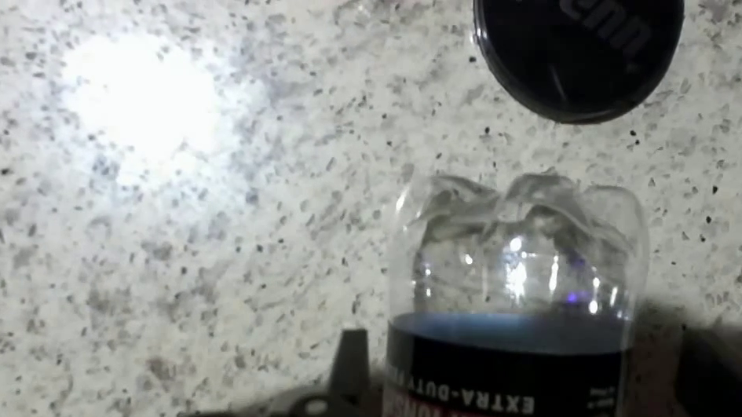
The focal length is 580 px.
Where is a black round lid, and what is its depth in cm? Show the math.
Position in the image: (582, 54)
Opposite edges: (485, 62), (670, 62)
Apparent size = 670 - 485 = 185 px
Actual size ~ 7.0 cm
Distance = focal length * actual size / apparent size = 580 * 7.0 / 185 = 21.9 cm
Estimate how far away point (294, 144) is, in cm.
20.5
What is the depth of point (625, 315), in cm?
22.7
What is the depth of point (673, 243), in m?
0.228
